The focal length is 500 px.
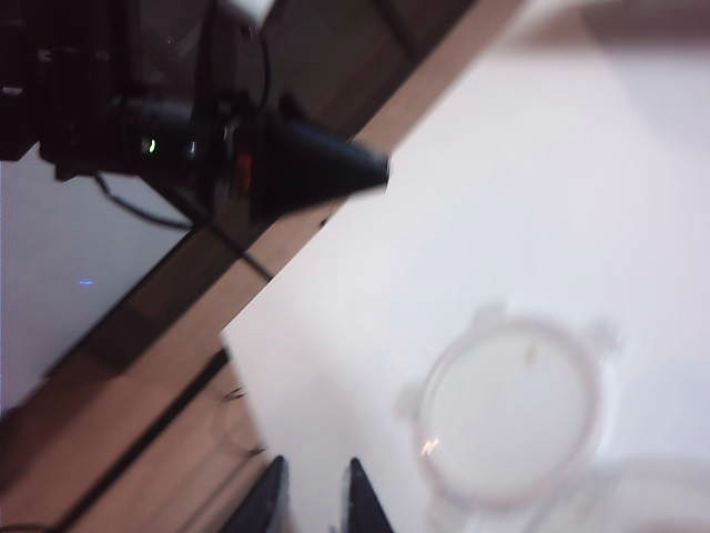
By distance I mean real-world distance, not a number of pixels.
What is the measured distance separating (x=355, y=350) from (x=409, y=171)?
30.6 centimetres

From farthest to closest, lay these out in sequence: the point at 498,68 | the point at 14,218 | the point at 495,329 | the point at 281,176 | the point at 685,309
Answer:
the point at 14,218, the point at 498,68, the point at 495,329, the point at 685,309, the point at 281,176

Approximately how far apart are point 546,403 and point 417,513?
0.134m

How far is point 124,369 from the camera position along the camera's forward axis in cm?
259.0

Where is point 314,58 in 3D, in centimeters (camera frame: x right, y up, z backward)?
(-21.2, 93.2, -228.4)

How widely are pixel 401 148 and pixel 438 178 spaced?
151 mm

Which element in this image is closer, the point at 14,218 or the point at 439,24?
the point at 14,218

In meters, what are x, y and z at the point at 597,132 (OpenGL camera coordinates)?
(0.254, 0.142, -0.546)

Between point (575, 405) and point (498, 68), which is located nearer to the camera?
point (575, 405)

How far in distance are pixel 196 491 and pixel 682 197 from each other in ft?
5.579

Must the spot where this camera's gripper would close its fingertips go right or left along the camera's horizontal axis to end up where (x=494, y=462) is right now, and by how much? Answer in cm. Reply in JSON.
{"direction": "right", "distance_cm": 11.0}

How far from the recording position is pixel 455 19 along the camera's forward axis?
97.60 inches

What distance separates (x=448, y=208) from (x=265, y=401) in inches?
12.86

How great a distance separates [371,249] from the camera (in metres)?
0.685

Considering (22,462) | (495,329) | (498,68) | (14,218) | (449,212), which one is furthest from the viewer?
(22,462)

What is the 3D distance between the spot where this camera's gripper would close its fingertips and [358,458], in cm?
40.3

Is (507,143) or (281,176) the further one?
(507,143)

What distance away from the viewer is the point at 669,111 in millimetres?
498

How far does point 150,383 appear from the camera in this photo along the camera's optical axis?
2.345 m

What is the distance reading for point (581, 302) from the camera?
1.410ft

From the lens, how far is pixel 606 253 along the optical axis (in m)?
0.445

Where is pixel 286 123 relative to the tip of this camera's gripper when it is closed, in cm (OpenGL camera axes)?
(-3.4, 11.8, -19.3)

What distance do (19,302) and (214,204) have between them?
1218 millimetres

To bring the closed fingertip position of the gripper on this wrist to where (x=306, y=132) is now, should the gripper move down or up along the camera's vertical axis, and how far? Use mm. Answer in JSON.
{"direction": "up", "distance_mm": 113}

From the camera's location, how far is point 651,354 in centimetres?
36.8

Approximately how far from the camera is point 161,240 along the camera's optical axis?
1315 millimetres

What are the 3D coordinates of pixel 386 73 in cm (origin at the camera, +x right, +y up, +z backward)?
(12.2, 92.2, -244.2)
